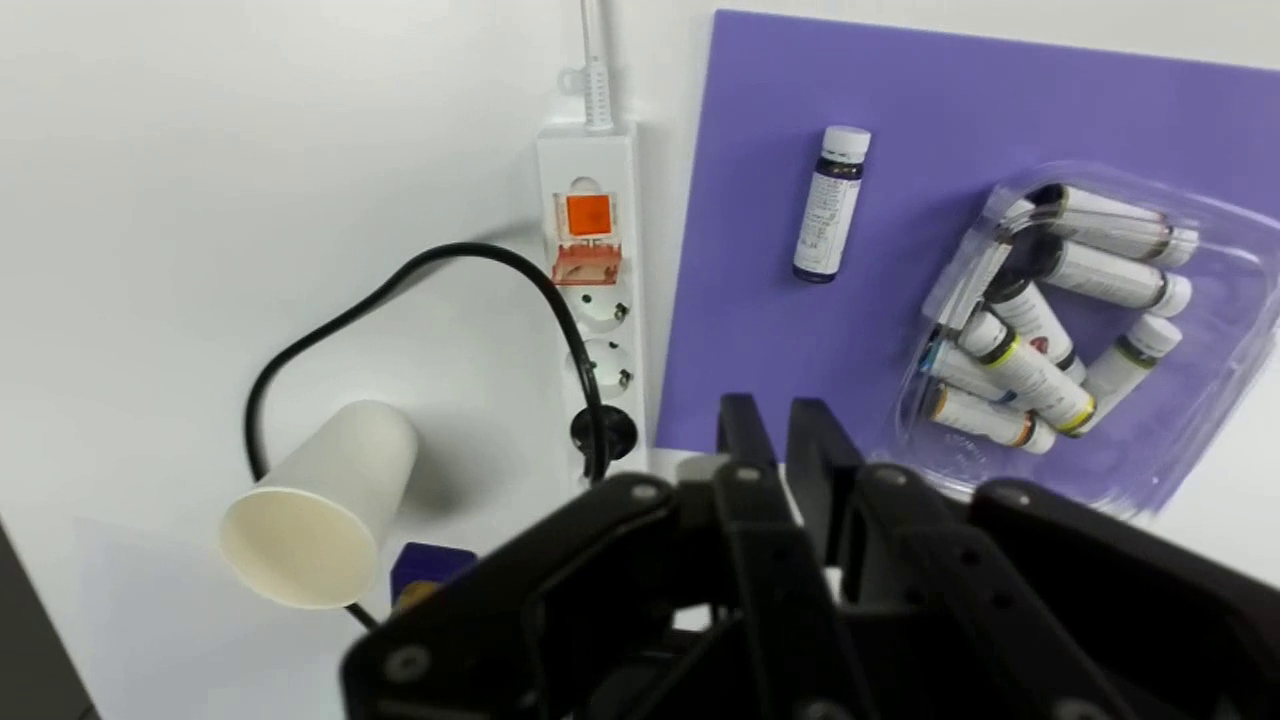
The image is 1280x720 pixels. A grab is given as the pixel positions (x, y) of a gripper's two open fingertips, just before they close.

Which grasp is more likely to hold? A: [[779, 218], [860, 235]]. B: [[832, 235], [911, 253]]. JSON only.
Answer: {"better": "A", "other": "finger_hits_object"}

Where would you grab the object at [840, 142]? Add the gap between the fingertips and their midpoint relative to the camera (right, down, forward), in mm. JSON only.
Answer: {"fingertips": [[784, 197], [868, 208]], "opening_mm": 45, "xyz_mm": [95, -85, 387]}

